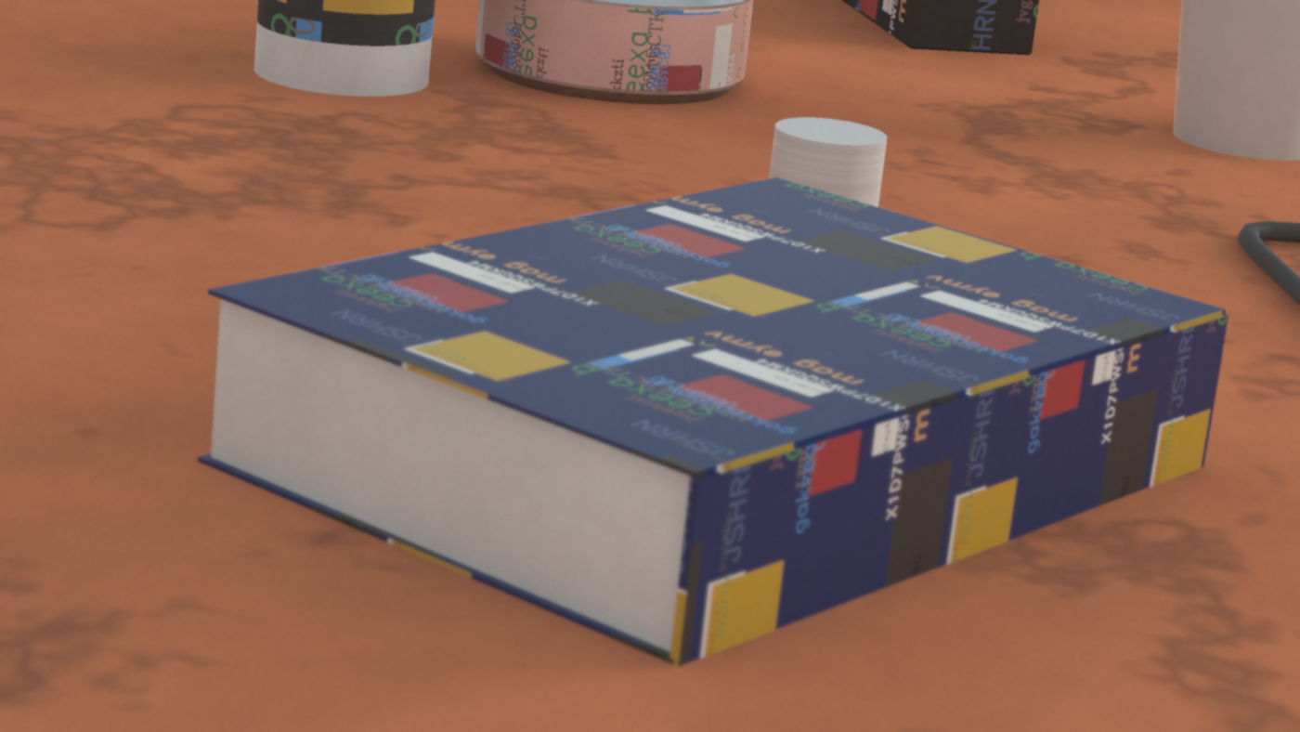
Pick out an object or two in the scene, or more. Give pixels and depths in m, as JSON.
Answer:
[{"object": "book", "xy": [708, 404], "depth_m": 0.529}]

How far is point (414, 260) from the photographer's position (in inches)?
23.50

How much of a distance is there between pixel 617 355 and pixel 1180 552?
0.391ft

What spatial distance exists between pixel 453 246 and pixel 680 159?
24.7 centimetres

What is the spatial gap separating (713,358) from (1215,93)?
41.3 cm

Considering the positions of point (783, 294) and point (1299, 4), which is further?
point (1299, 4)

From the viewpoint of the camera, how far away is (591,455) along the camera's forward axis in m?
0.511

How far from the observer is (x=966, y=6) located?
103.8cm

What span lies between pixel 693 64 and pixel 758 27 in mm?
142

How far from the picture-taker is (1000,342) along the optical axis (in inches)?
23.00

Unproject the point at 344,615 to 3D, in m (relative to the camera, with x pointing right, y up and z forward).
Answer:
(-0.052, -0.042, 0.510)

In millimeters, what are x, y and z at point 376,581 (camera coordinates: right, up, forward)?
(-48, -38, 526)

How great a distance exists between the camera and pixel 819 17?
107.8 cm

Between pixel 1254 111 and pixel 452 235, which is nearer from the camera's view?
pixel 452 235

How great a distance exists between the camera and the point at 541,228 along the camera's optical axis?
0.630 metres

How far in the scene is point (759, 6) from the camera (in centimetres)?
108.5

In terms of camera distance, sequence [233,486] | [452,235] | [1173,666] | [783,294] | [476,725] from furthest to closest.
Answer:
[452,235] > [783,294] > [233,486] > [1173,666] > [476,725]

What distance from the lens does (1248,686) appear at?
0.521 meters
